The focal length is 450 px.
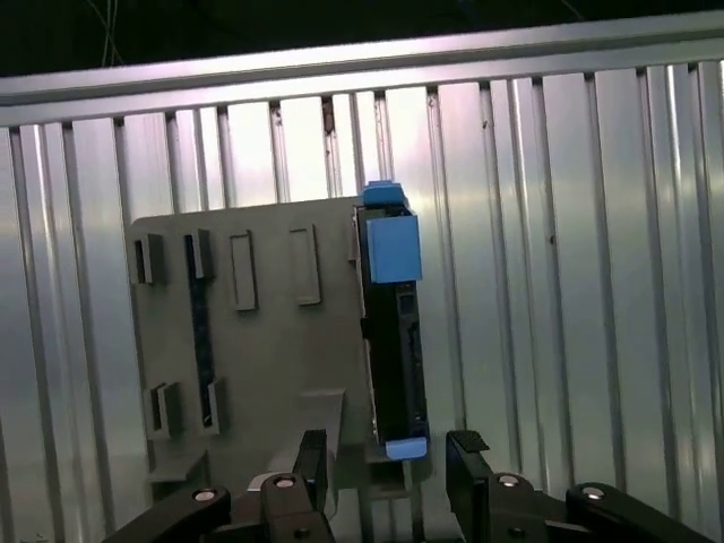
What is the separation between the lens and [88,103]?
1.119ft

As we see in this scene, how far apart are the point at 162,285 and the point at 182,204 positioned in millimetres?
64

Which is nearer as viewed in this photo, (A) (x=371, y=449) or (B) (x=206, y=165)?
(A) (x=371, y=449)

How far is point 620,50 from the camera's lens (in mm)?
337

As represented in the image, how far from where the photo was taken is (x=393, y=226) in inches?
7.14

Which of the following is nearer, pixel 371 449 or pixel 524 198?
pixel 371 449

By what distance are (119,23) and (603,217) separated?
1.306m

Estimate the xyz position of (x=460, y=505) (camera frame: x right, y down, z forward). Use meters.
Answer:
(0.029, 0.065, 0.127)

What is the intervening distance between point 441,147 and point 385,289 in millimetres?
197

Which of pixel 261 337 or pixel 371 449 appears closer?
pixel 371 449

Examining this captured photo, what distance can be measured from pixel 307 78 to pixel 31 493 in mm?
388

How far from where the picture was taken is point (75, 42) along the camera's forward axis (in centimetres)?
116.3

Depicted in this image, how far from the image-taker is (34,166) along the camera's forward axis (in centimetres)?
34.3

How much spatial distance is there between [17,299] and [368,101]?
1.020ft

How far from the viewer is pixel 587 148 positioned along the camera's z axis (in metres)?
0.342

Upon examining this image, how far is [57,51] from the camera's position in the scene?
116.5cm

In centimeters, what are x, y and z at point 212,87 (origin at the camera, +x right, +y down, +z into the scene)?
(-11.2, -14.4, 34.1)

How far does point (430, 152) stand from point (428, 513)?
0.278m

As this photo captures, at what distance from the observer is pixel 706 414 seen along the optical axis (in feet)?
1.129

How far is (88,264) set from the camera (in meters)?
0.344

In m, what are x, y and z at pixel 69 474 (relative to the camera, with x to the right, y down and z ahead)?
(-0.227, 0.155, 0.348)
